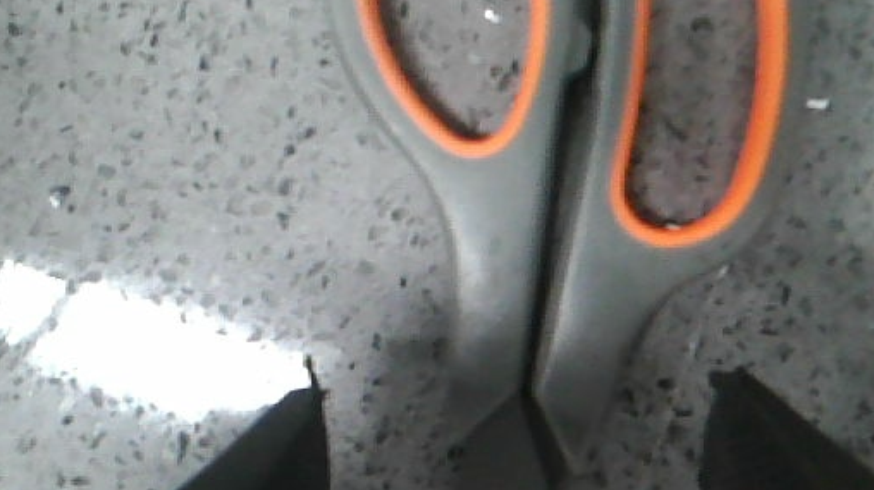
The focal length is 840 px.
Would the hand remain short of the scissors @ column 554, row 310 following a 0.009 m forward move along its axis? Yes
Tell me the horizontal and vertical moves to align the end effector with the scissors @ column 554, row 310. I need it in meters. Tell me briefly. 0.005 m right and 0.009 m up should do it.
